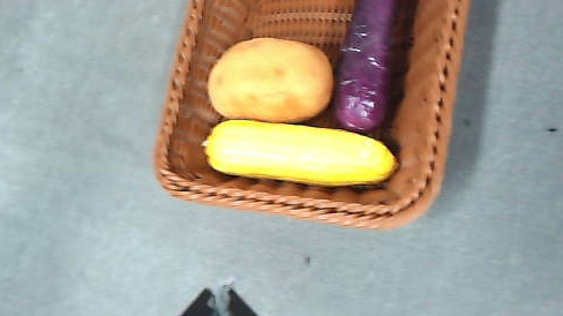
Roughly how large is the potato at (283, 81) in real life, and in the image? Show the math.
Real size ≈ 8.8 cm
Edge pixels: (208, 75), (333, 85)
Size in the image = √((333 - 208)² + (85 - 75)²) = 125 px
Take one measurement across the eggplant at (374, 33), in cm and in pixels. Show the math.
Real size ≈ 3.0 cm
Edge pixels: (348, 30), (393, 36)
Size in the image = √((393 - 348)² + (36 - 30)²) = 45 px
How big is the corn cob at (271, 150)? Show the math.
Real size ≈ 13.3 cm
Edge pixels: (204, 142), (396, 166)
Size in the image = √((396 - 204)² + (166 - 142)²) = 193 px
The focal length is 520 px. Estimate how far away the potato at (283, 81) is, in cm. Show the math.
Depth = focal length · real size / size in the image = 520 · 8.8 / 125 = 36.6 cm
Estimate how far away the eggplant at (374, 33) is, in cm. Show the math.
Depth = focal length · real size / size in the image = 520 · 3.0 / 45 = 34.7 cm
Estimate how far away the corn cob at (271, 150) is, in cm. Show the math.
Depth = focal length · real size / size in the image = 520 · 13.3 / 193 = 35.8 cm
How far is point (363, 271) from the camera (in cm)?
37.0
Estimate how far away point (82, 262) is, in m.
0.443
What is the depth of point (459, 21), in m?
0.324
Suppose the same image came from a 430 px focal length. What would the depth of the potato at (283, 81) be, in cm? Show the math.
Depth = focal length · real size / size in the image = 430 · 8.8 / 125 = 30.3 cm
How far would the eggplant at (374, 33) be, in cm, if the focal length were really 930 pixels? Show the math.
Depth = focal length · real size / size in the image = 930 · 3.0 / 45 = 62.0 cm
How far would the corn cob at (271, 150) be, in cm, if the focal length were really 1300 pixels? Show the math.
Depth = focal length · real size / size in the image = 1300 · 13.3 / 193 = 89.6 cm
